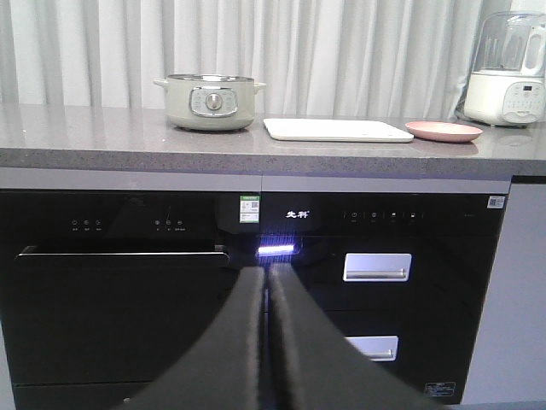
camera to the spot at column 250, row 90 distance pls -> Approx. 112.0 centimetres
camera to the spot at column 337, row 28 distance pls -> Approx. 144.1 centimetres
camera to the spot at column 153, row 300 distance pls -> Approx. 100.4 centimetres
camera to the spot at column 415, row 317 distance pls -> Approx. 109.7 centimetres
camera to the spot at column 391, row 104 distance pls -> Approx. 154.8 centimetres
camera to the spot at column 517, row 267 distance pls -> Approx. 107.0 centimetres
